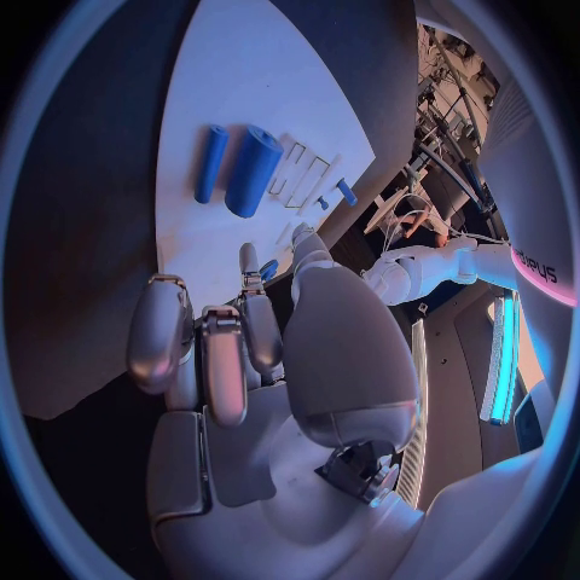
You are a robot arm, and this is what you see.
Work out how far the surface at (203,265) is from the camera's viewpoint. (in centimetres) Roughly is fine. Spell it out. twenty-one centimetres
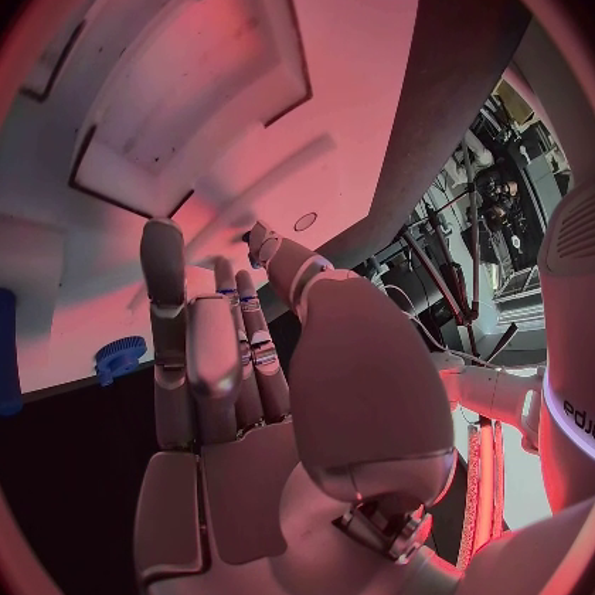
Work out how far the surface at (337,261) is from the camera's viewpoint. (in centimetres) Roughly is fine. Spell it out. forty-two centimetres
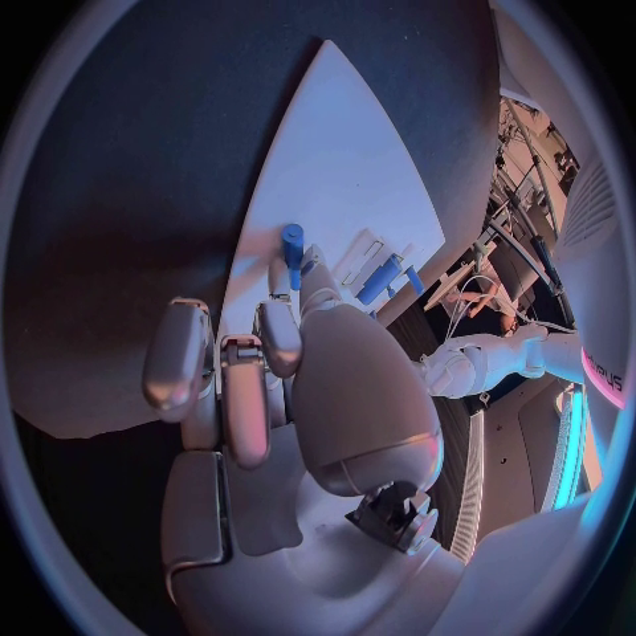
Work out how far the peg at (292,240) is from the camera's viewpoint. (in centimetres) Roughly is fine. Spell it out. eleven centimetres
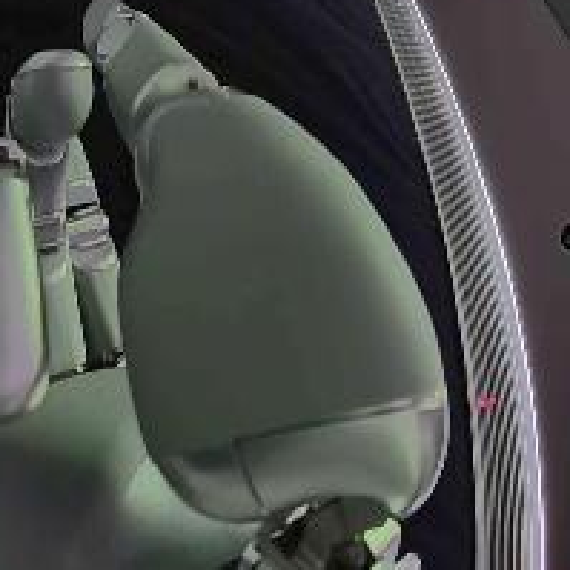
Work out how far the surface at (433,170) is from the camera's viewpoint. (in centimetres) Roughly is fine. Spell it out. two hundred centimetres
